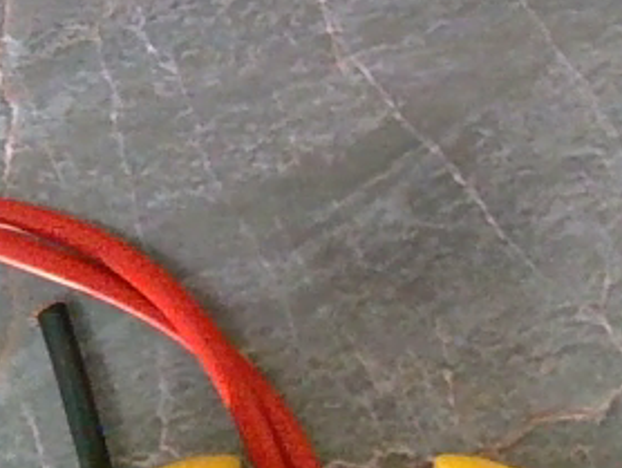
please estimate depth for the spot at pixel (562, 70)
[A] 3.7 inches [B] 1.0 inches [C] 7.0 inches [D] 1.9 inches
A
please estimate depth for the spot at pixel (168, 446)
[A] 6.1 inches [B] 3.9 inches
B
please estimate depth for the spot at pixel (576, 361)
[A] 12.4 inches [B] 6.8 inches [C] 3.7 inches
C
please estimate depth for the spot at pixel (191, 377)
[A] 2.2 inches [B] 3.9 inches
B
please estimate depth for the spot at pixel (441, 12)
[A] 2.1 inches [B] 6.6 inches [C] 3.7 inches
C
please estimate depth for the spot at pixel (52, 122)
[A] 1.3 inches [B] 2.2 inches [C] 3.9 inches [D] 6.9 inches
C
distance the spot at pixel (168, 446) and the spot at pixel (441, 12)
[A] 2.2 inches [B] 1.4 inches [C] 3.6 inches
A
